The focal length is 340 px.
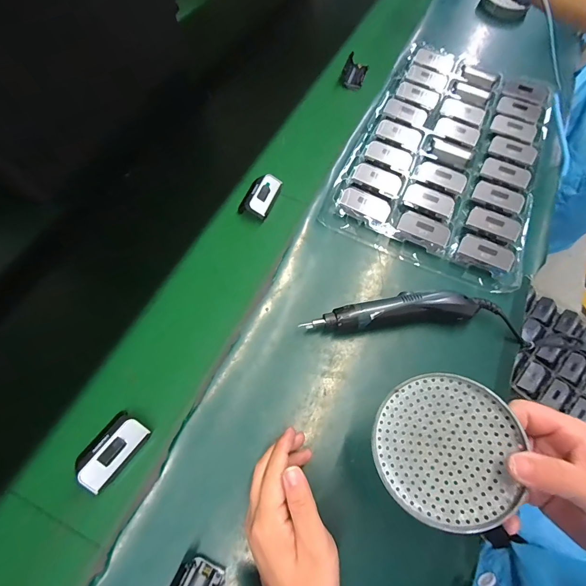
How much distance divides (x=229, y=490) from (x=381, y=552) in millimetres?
171

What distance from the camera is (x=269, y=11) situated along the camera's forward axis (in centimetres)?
101.4

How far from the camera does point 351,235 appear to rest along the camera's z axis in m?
0.51

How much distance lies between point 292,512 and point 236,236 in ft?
1.22

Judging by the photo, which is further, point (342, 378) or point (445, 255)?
point (445, 255)

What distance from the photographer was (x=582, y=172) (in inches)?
30.13

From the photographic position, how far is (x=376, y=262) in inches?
19.77

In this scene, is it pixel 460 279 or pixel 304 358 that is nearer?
pixel 304 358

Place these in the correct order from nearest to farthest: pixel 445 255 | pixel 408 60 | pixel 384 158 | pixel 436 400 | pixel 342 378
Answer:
1. pixel 436 400
2. pixel 342 378
3. pixel 445 255
4. pixel 384 158
5. pixel 408 60

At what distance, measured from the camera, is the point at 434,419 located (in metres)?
0.28

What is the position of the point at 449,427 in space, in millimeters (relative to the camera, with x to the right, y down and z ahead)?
(126, 108, 274)

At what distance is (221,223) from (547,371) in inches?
31.50

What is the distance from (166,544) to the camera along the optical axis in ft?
1.13

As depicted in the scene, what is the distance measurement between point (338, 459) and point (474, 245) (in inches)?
13.62

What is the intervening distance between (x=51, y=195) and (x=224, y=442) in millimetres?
444

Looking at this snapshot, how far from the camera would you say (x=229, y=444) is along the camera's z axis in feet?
1.25

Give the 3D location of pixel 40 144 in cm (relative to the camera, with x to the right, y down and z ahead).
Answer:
(-36.2, -21.3, 49.5)

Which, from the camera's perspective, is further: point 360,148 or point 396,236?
point 360,148

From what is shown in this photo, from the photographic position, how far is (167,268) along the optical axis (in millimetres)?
635

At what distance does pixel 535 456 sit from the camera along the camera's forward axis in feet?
0.77

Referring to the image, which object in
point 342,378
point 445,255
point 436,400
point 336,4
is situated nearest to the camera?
point 436,400

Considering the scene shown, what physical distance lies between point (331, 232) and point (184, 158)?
1.095 feet

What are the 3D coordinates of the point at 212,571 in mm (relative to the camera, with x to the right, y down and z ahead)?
(-78, 269, 328)
